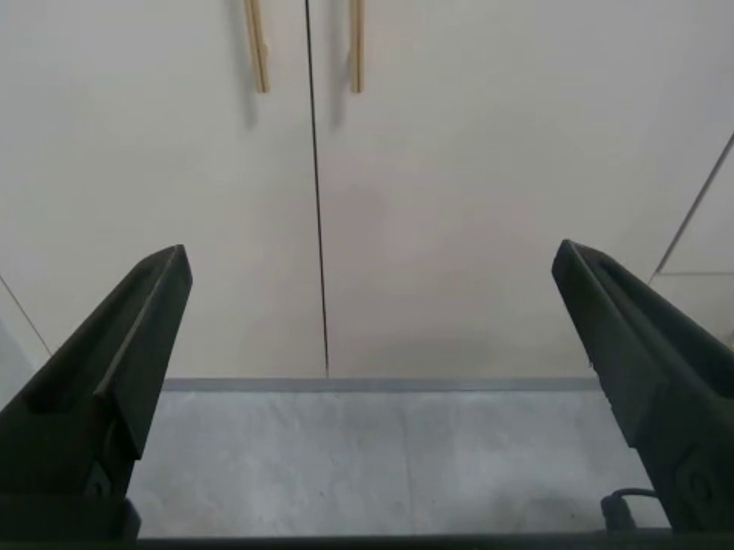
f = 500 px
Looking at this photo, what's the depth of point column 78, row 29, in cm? 39.2 centimeters
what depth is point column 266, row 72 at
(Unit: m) 0.415 meters
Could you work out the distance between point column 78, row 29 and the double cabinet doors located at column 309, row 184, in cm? 23.3 centimeters
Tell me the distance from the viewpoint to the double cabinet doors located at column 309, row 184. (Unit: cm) 50.2 centimeters
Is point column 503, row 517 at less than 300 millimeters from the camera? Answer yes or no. No
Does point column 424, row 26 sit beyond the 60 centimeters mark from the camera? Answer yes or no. No
